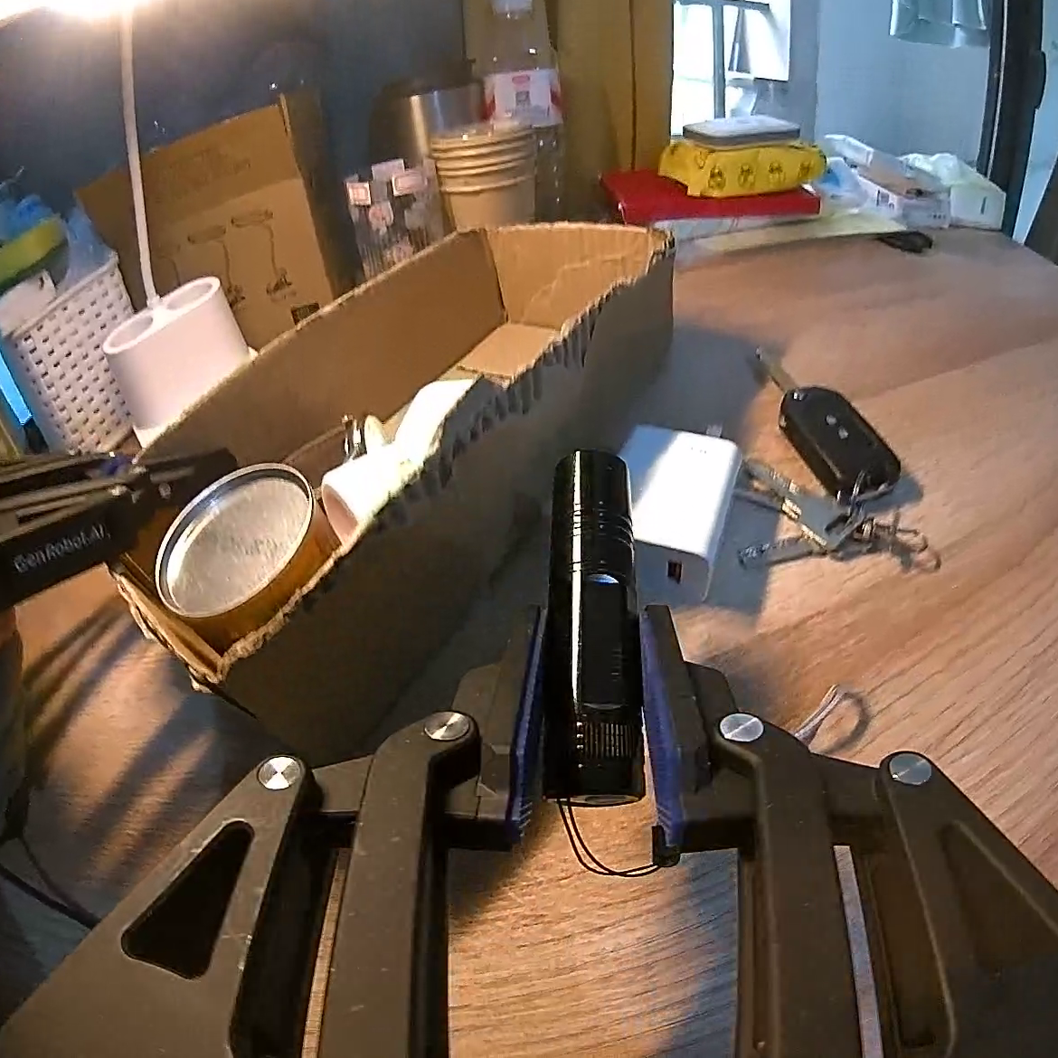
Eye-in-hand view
1. If we keep only the pixel columns to the right of the car key at (826, 431)'s center, is the black cylinder at (590, 635)'s center kept?
No.
2. To spot the car key at (826, 431) near the beginning of an edge-to-edge sweep of the photo, should the sweep begin at the left or right edge?
Right.
3. Were both items moved onto the same ray from the camera without changing their distances, which would be the occluded one, the white charger or the black cylinder at (590, 635)?
The white charger.
4. If you scatter-plot the objects' pixel coordinates on matplotlib's default y-up axes without inverting them, which of the white charger or the black cylinder at (590, 635) is plotted lower?
The white charger.
